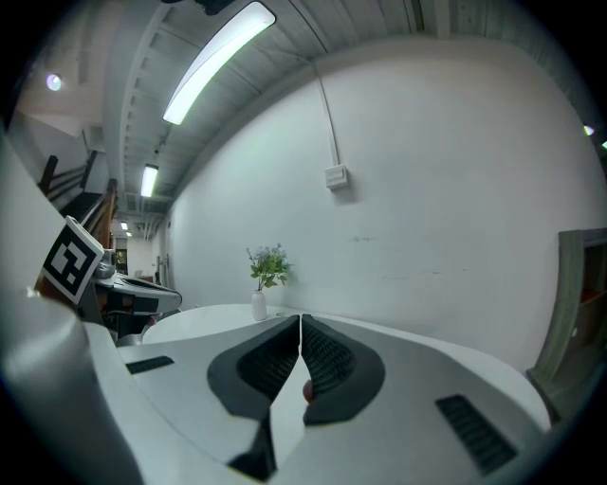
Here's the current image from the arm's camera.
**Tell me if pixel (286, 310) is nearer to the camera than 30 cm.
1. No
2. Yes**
1. No

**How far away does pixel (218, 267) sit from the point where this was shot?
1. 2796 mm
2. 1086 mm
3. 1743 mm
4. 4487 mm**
2. 1086 mm

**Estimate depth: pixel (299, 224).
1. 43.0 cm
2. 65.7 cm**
2. 65.7 cm

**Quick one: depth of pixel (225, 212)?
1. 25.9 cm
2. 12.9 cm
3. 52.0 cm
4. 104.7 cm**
4. 104.7 cm

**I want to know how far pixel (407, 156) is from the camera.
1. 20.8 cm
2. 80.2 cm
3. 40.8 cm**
3. 40.8 cm

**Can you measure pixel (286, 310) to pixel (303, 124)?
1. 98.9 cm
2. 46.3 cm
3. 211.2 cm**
1. 98.9 cm

